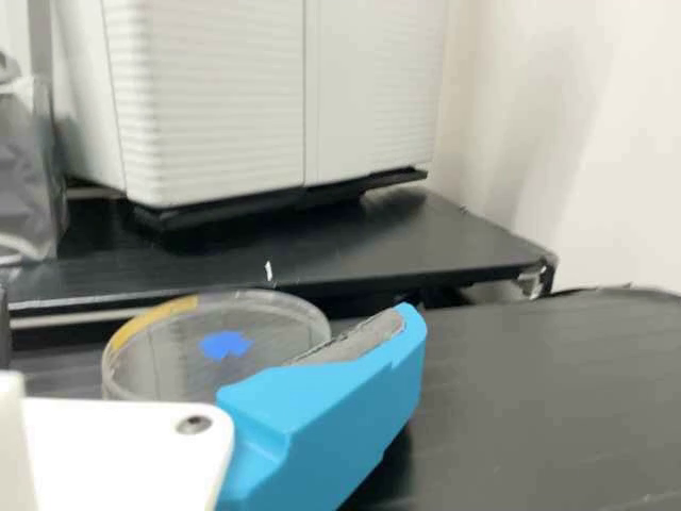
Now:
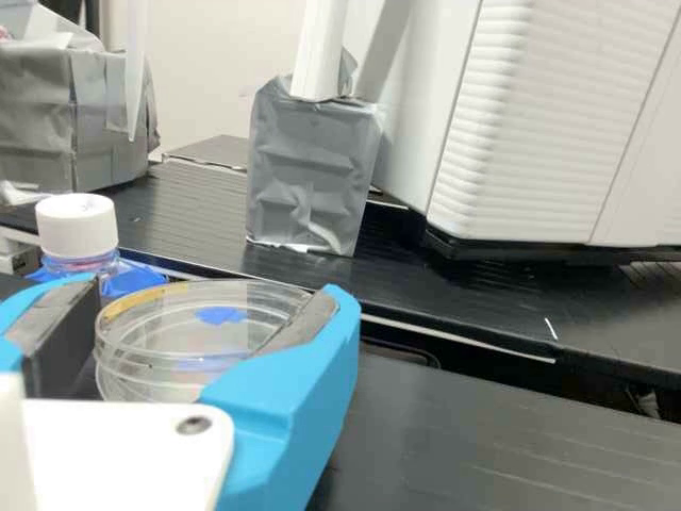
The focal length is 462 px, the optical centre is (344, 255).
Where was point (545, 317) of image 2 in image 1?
[268, 263]
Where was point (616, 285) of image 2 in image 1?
[345, 218]
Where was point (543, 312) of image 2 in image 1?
[267, 259]
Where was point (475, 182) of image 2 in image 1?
[154, 149]
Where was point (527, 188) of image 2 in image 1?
[216, 143]
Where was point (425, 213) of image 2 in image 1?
[125, 191]
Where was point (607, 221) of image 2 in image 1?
[313, 160]
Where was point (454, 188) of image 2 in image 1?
[138, 157]
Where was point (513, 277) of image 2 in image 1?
[247, 234]
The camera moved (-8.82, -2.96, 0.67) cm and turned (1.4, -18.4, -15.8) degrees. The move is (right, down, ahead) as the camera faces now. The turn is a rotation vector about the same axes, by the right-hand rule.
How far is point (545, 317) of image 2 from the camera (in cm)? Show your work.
Same point in image 1: (268, 263)
Lens distortion: small
Corrected for the turn = (268, 263) rotated by (-1.4, 18.4, 15.8) degrees = (415, 274)
Parallax in x = 415 - 545 = -130 px
Pixels from centre = 415 - 344 = 71 px
Depth = (focal length × move right - pixels from centre × move ahead) / parallax = (462 × (-8.82) - 71 × 0.67) / (-130) = (-4074.84 - 47.57) / (-130) = -4122.41 / (-130) = 31.7 cm
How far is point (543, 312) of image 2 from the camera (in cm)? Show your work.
Same point in image 1: (267, 259)
Lens distortion: small
Corrected for the turn = (267, 259) rotated by (-1.4, 18.4, 15.8) degrees = (415, 270)
Parallax in x = 415 - 543 = -128 px
Pixels from centre = 415 - 344 = 71 px
Depth = (focal length × move right - pixels from centre × move ahead) / parallax = (462 × (-8.82) - 71 × 0.67) / (-128) = (-4074.84 - 47.57) / (-128) = -4122.41 / (-128) = 32.2 cm
